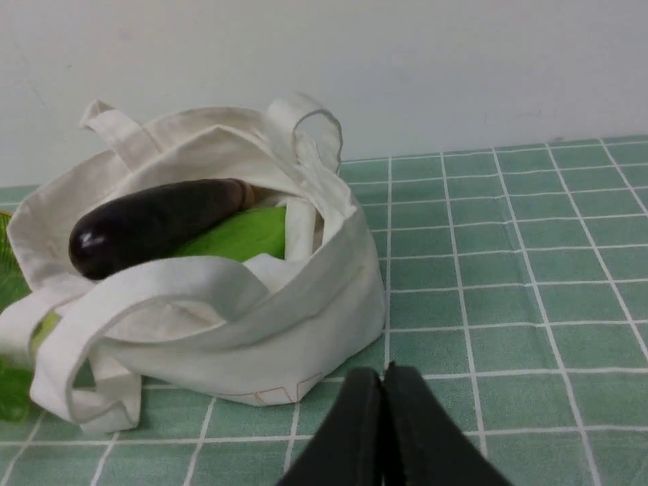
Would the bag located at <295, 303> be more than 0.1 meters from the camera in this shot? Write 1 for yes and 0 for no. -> 1
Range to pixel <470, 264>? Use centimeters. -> It's 44.0 centimeters away.
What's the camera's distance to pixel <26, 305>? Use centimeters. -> Maybe 31.0 centimeters.
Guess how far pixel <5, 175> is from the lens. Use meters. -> 0.656 meters or so.
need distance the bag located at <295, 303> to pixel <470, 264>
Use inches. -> Just about 7.3 inches.
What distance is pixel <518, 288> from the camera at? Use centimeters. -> It's 41.0 centimeters away.
